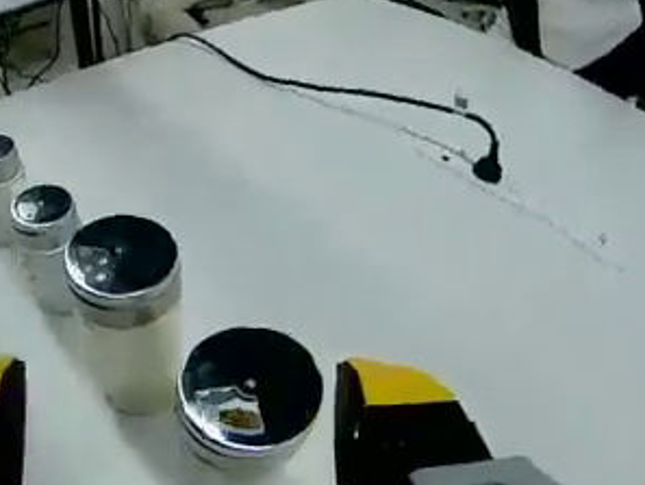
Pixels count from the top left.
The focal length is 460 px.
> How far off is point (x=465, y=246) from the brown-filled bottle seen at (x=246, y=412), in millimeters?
~277 millimeters
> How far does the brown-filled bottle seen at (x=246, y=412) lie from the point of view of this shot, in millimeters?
~144 millimeters
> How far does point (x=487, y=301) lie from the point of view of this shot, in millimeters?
~345 millimeters
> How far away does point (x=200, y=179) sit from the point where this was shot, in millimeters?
~367 millimeters
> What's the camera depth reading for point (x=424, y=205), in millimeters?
~396 millimeters
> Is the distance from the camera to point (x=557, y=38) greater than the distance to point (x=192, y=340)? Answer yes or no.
yes
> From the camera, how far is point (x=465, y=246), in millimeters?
~375 millimeters
